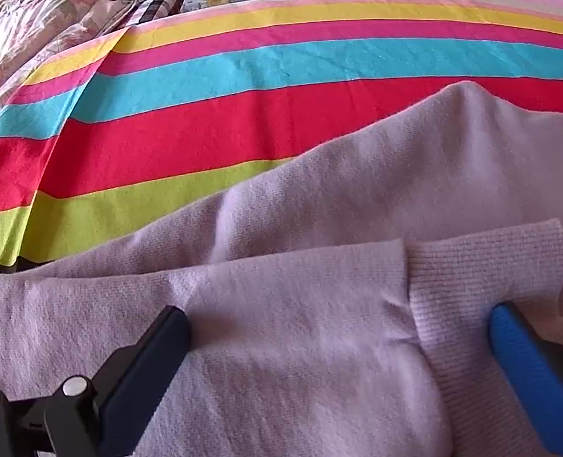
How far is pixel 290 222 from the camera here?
0.451ft

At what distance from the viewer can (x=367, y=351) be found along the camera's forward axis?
0.091 m

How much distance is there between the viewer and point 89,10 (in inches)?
32.87

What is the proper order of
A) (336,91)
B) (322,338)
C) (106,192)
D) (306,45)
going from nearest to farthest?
(322,338), (106,192), (336,91), (306,45)

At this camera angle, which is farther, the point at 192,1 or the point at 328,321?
the point at 192,1

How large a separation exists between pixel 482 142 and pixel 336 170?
81 mm

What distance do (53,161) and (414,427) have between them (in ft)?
0.766

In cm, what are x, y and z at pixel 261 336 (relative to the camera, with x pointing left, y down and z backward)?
(0.6, 3.1, -10.1)

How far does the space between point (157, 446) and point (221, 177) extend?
0.129 m

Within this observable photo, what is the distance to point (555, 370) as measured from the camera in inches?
2.37

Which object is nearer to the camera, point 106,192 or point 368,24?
point 106,192

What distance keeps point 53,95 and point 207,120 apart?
0.588ft

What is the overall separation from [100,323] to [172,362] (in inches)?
1.16

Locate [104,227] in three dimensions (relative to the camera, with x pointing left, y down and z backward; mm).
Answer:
(91, 0, -169)

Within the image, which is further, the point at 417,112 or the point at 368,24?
the point at 368,24

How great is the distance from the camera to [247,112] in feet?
0.687

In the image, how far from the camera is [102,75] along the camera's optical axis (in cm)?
25.6

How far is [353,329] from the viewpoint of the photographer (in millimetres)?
94

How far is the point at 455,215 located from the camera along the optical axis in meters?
0.143

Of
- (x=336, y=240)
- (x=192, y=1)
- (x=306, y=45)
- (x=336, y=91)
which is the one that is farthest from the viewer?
(x=192, y=1)

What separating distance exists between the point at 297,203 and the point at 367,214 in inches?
1.11

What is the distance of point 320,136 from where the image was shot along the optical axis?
0.630 ft

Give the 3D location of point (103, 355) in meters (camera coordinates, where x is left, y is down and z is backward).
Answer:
(0.058, 0.040, -0.100)
